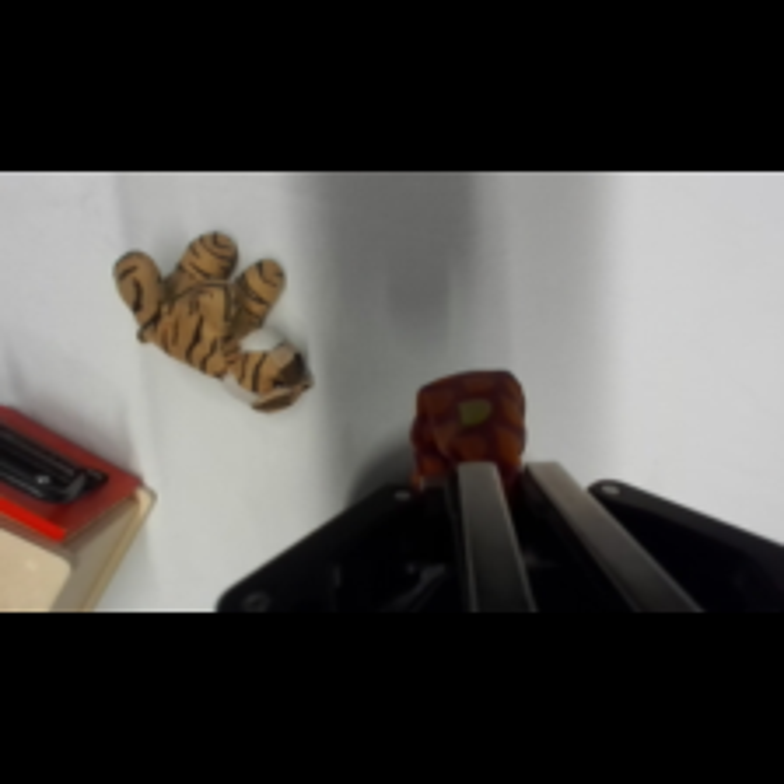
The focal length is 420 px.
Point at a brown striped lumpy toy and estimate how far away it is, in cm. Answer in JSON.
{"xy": [211, 320], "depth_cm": 27.0}
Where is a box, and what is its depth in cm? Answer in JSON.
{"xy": [54, 516], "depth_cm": 25.9}
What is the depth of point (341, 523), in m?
0.098
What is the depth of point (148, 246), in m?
0.318
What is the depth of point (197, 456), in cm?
34.3
